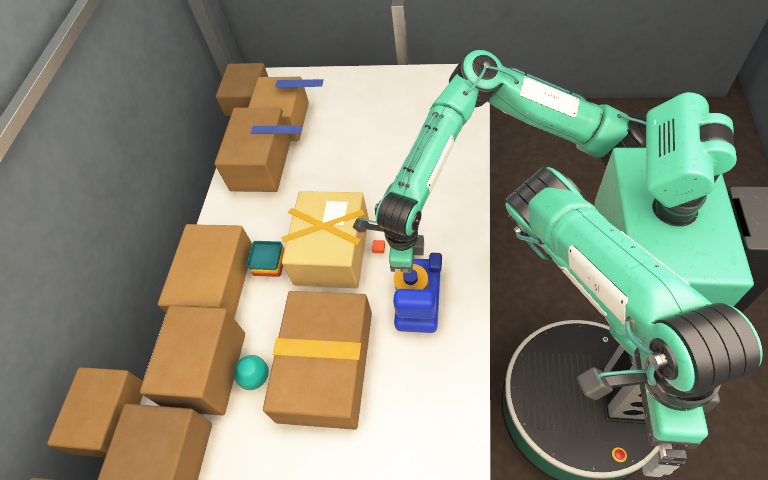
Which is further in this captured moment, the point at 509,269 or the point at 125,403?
the point at 509,269

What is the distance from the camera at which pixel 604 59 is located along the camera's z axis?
2899 millimetres

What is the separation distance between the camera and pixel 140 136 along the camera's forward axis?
7.204 feet

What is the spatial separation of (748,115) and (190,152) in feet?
9.52

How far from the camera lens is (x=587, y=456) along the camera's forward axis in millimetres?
1866

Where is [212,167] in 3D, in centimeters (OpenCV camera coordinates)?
(-88.5, -37.4, 282.3)

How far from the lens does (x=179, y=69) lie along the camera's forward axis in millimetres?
2477

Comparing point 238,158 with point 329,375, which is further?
point 238,158

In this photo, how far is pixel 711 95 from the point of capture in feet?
9.93

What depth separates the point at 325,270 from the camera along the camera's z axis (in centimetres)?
167.2

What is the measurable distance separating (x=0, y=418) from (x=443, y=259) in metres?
1.38

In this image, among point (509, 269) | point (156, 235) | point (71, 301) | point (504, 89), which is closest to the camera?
point (504, 89)

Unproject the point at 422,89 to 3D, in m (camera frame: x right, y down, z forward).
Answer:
(0.156, -0.611, 2.223)

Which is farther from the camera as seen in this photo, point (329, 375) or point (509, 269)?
point (509, 269)

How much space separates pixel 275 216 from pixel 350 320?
58.3 centimetres

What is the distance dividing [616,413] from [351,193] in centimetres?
117.1

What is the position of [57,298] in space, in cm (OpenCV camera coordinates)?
(-105.7, 18.9, 177.1)

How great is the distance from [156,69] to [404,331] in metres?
1.56

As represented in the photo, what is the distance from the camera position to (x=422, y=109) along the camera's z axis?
7.091ft

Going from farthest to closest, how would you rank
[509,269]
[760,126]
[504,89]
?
[760,126] → [509,269] → [504,89]

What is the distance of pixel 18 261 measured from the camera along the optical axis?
1.61 metres

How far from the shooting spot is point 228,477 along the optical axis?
1.49 m

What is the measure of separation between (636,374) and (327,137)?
5.658 ft
